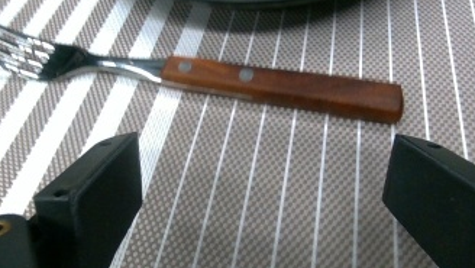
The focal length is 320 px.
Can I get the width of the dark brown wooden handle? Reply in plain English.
The real-world width of the dark brown wooden handle is close to 0.6 inches.
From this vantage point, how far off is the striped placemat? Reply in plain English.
Looking through the camera, the striped placemat is about 4.3 inches away.
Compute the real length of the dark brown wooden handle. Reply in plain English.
Taking its longest dimension, the dark brown wooden handle measures about 3.9 inches.
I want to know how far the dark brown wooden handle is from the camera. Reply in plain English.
From where the picture was taken, the dark brown wooden handle is about 4.8 inches away.
